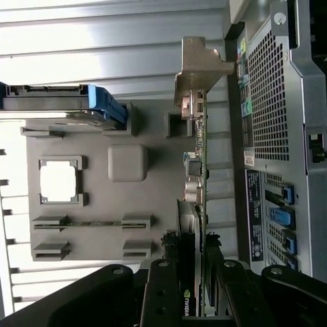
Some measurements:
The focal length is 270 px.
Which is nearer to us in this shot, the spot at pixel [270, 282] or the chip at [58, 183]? The spot at pixel [270, 282] is closest.
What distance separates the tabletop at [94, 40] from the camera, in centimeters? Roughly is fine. 35 cm or so.
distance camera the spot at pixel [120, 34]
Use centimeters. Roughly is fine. It's about 35 cm away.
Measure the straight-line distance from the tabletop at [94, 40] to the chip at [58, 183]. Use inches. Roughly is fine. I get 7 in.
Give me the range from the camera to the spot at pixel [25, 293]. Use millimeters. Approximately 370 mm.
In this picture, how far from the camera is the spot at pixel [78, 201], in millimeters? That's 340 mm.
